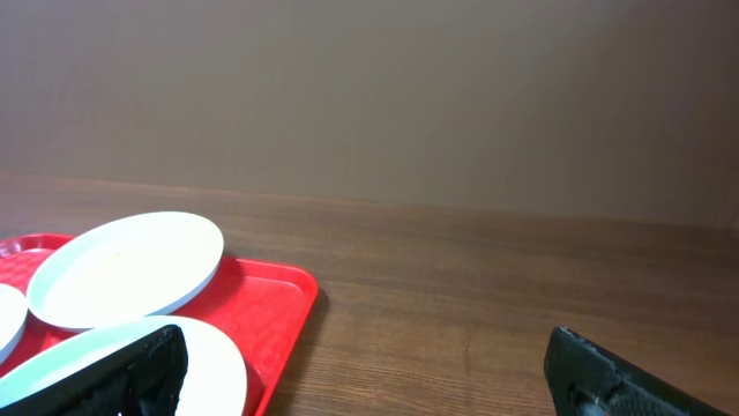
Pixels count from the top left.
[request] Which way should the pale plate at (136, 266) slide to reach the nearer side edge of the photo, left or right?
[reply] Left.
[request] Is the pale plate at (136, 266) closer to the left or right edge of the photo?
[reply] Left.
